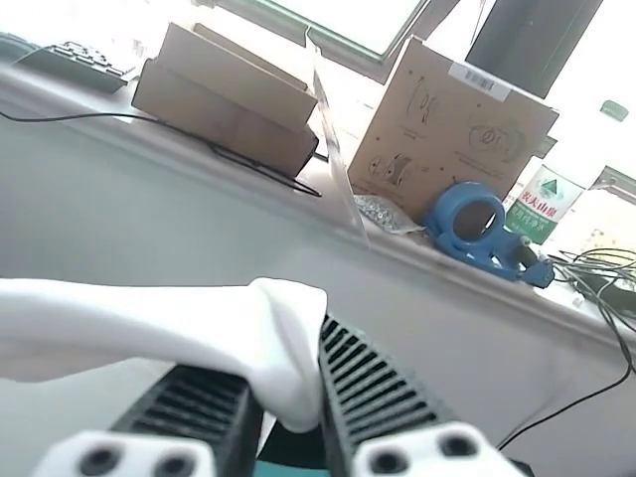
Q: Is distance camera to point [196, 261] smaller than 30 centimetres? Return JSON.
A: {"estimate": false}
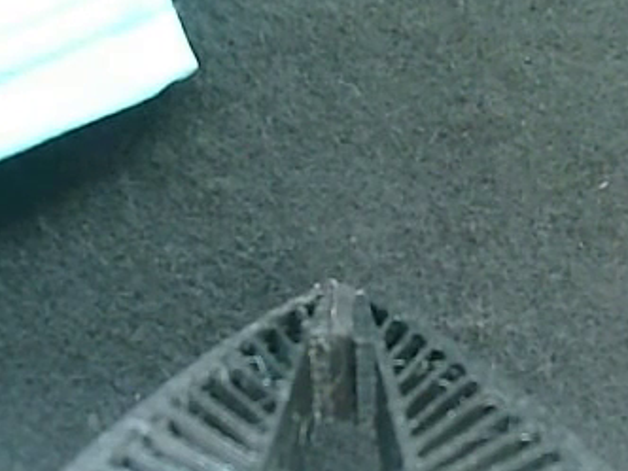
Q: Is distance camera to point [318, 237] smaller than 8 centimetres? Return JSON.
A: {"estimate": false}
